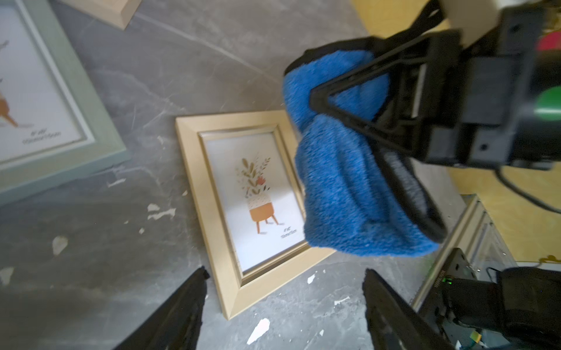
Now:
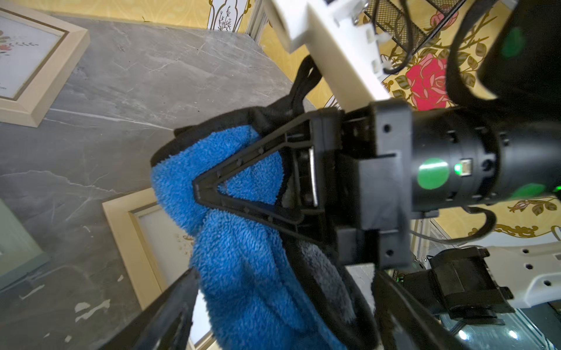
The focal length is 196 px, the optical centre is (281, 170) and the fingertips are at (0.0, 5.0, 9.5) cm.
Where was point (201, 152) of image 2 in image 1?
[325, 65]
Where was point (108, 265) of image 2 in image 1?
[175, 178]
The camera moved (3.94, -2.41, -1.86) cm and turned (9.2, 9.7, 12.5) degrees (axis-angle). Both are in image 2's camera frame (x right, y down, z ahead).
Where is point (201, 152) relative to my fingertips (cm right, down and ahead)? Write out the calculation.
In image 1: (325, 65)
Lens distortion: small
Without the rotation = (325, 65) rotated by (-9.2, -9.7, -12.5) degrees = (271, 101)
Shift in x = 271 - 201 = 70 px
Pixels from centre = 271 - 281 = -10 px
Depth = (focal length * move right - pixels from centre * move ahead) / shift = (196 * 3.94 - (-10) * (-1.86)) / 70 = (772.24 - 18.6) / 70 = 753.64 / 70 = 10.8 cm
Right of the camera = (x - centre x) * depth / focal length = (201 - 281) * 10.8 / 196 = -4.4 cm
Down from the camera = (y - centre y) * depth / focal length = (152 - 170) * 10.8 / 196 = -1.0 cm
Offset = (right, down, depth) - fingertips = (-4.4, -1.0, 10.8) - (0.0, 5.0, 9.5) = (-4.4, -6.0, 1.3) cm
Between the fingers? no
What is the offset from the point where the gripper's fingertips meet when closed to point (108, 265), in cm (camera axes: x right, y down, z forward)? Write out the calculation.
In image 1: (175, 178)
Lens distortion: small
Without the rotation = (175, 178) rotated by (-9.2, -9.7, -12.5) degrees = (132, 243)
Shift in x = 132 - 108 = 24 px
Pixels from centre = 132 - 281 = -149 px
Depth = (focal length * move right - pixels from centre * move ahead) / shift = (196 * 3.94 - (-149) * (-1.86)) / 24 = (772.24 - 277.14) / 24 = 495.1 / 24 = 20.6 cm
Right of the camera ≈ -18.2 cm
Down from the camera ≈ 9.4 cm
Offset = (right, down, depth) - fingertips = (-18.2, 9.4, 20.6) - (0.0, 5.0, 9.5) = (-18.2, 4.4, 11.1) cm
Between the fingers? no
